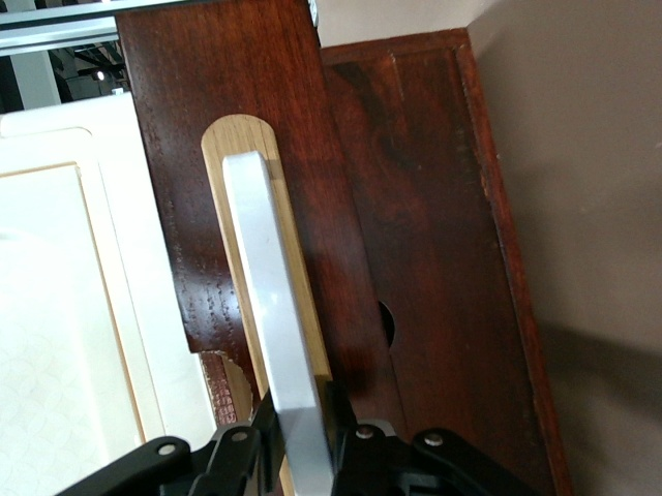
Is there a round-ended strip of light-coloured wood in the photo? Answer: Yes, there is a round-ended strip of light-coloured wood in the photo.
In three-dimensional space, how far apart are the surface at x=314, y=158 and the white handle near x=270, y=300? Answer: 0.061 m
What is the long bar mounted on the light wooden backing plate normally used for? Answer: Pulling something open or closed
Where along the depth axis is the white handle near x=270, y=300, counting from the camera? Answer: 0.133 m
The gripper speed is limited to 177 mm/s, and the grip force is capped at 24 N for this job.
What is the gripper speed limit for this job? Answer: The gripper speed limit for this job is 177 mm/s.
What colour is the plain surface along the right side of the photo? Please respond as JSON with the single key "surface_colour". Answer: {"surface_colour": "beige-brown"}
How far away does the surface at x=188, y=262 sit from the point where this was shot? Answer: 0.158 m
